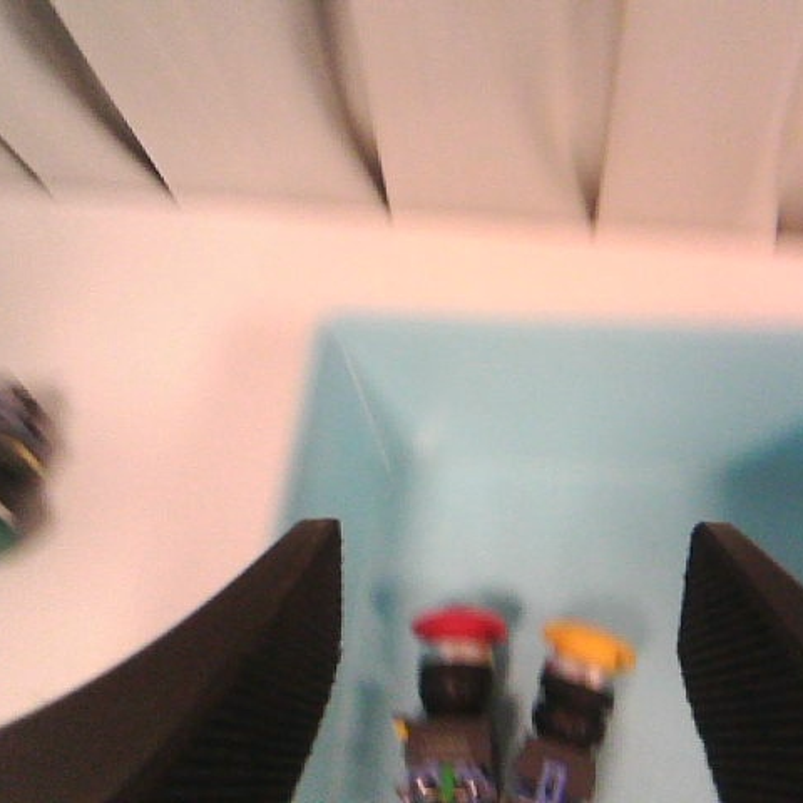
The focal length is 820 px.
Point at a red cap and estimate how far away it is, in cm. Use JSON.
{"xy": [469, 623], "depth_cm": 31.6}
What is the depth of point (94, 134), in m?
0.44
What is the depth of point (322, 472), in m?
0.30
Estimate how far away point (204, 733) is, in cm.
6.5
